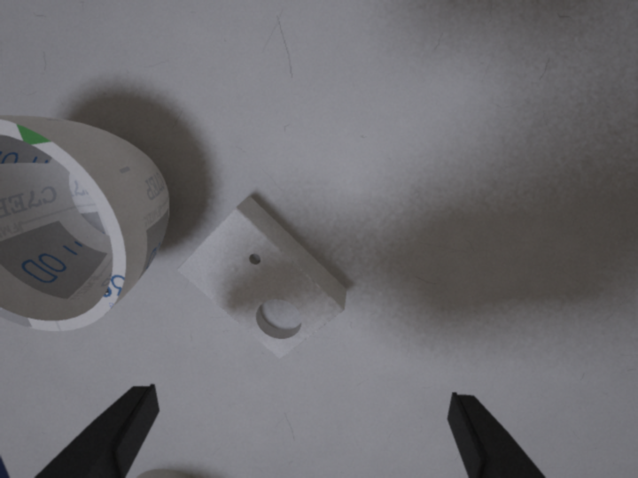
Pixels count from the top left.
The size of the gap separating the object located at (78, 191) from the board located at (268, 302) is 0.011 metres.
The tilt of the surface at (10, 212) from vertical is 12 degrees.
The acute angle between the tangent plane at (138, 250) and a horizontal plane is 87 degrees.
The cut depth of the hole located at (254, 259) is 0.004 metres.
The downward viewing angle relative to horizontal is 67 degrees.
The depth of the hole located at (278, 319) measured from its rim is 0.007 metres.
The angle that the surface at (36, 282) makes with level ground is 83 degrees.
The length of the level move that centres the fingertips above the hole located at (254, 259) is 0.041 metres.
